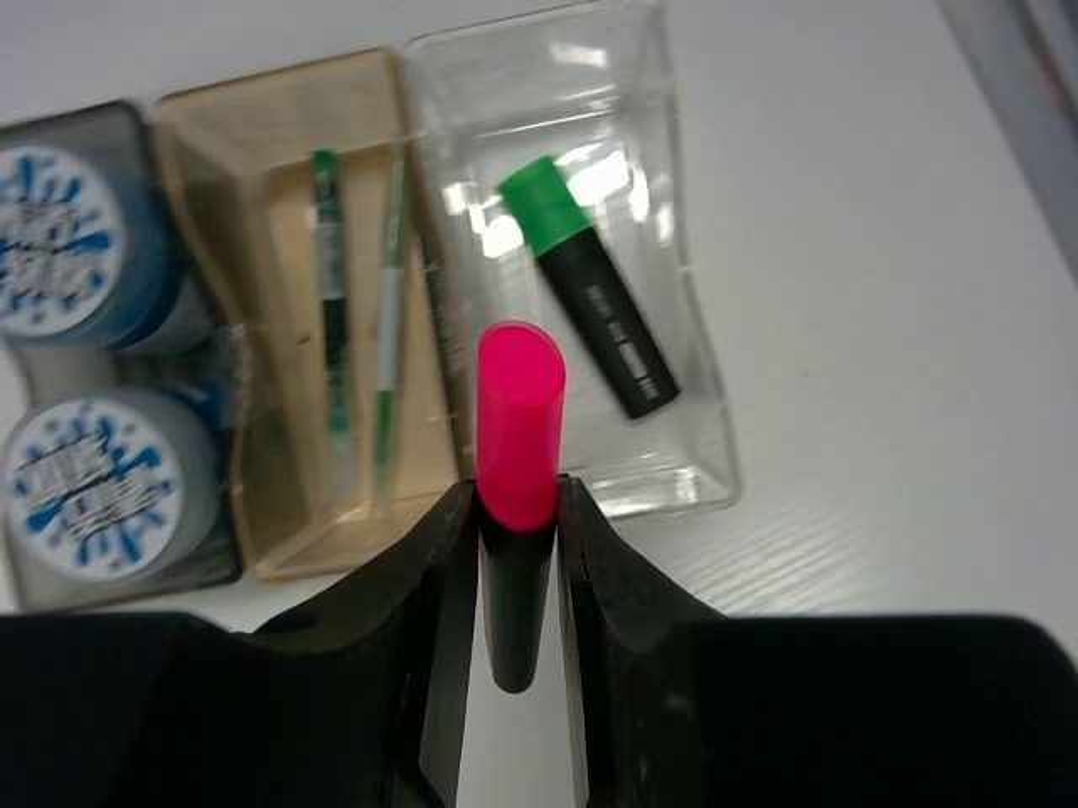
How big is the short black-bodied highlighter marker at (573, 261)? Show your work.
Physical span ≈ 10.5 cm
Opposite edges: (523, 169), (655, 409)
Apparent span = √((655 − 523)² + (409 − 169)²) = 274 px
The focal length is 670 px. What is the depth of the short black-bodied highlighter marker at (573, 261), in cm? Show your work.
Depth = focal length × physical span / apparent span = 670 × 10.5 / 274 = 25.7 cm
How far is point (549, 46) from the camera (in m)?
0.269
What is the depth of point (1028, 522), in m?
0.272
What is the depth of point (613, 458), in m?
0.275
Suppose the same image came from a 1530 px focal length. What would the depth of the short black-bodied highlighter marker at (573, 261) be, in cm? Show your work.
Depth = focal length × physical span / apparent span = 1530 × 10.5 / 274 = 58.6 cm
